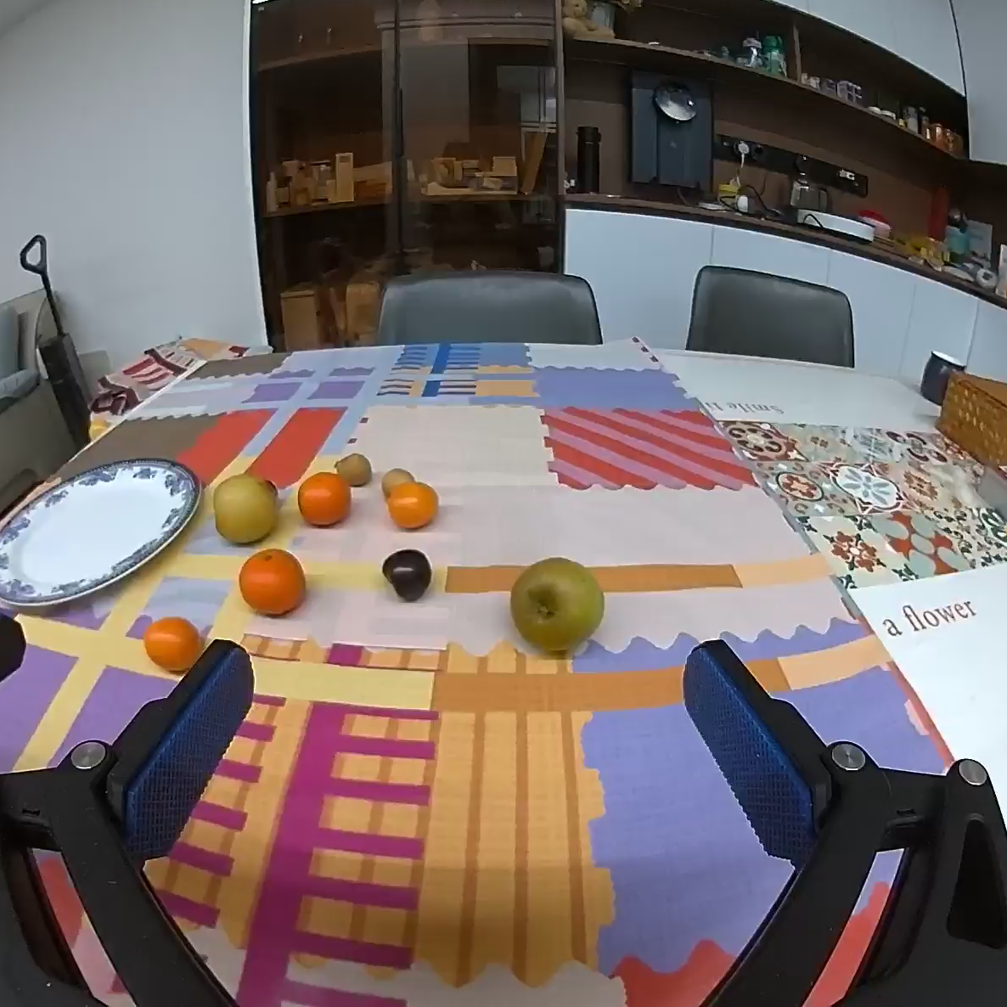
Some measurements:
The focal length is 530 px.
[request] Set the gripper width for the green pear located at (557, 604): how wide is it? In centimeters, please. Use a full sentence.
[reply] The physical width of the green pear located at (557, 604) comes out to 4.8 cm.
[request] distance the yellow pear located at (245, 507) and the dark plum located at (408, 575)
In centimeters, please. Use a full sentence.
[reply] Taking depth into account, the yellow pear located at (245, 507) and the dark plum located at (408, 575) are 12.7 cm apart.
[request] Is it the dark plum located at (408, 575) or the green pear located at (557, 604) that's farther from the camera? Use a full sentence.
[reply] Out of the dark plum located at (408, 575) and the green pear located at (557, 604), the one further from the camera is the dark plum.
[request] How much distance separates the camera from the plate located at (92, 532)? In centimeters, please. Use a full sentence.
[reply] From the viewpoint of this photo, the plate located at (92, 532) is 35.4 cm away.
